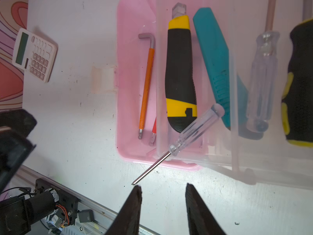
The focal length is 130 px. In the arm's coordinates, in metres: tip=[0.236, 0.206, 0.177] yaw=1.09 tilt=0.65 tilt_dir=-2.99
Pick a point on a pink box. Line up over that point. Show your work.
Pink box: pixel (127, 61)
Spot straight below the gripper: (183, 164)
Offset right in the picture ≈ -0.122 m
Offset up in the picture ≈ 0.161 m
Picture right, in the arm's axes = (cos(yaw), sin(yaw)) = (cos(1.09), sin(1.09)) = (0.462, 0.887)
Picture up, in the arm's axes = (-sin(yaw), cos(yaw)) = (-0.887, 0.462)
Move = offset right · picture right + offset up · picture up = -0.122 · (0.462, 0.887) + 0.161 · (-0.887, 0.462) = (-0.199, -0.034) m
New position = tip + move = (0.236, 0.206) + (-0.199, -0.034) = (0.037, 0.172) m
Distance to move = √((-0.199)² + (-0.034)²) = 0.202 m
Lined up before the move (within 0.02 m)? 0.202 ≥ 0.02, so no
